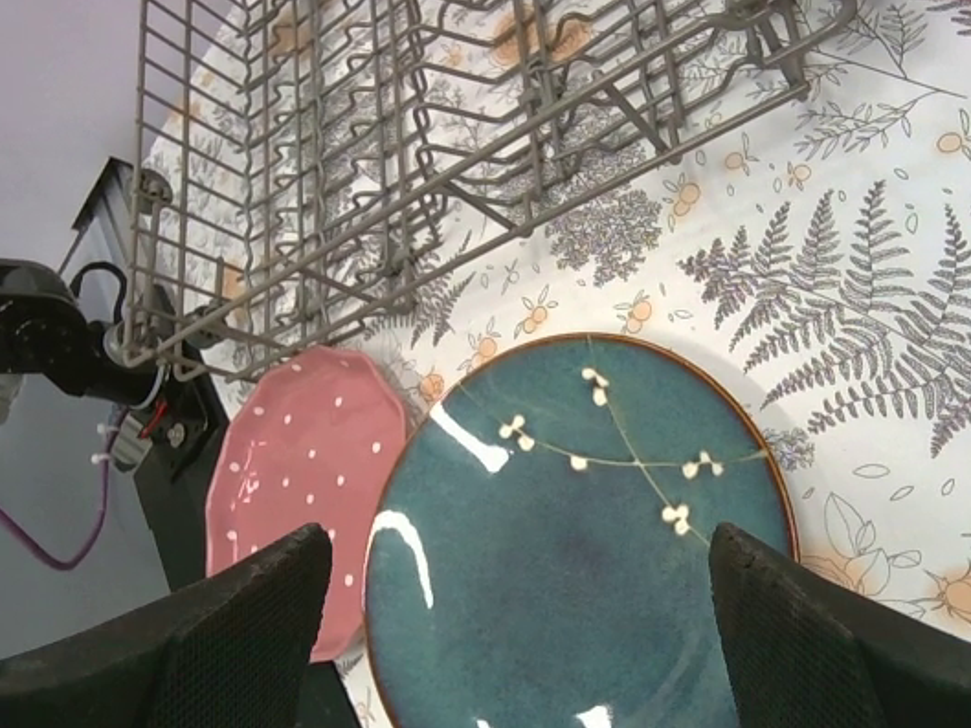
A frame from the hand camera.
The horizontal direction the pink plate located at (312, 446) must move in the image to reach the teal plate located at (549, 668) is right.
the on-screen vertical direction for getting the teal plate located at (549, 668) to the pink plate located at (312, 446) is up
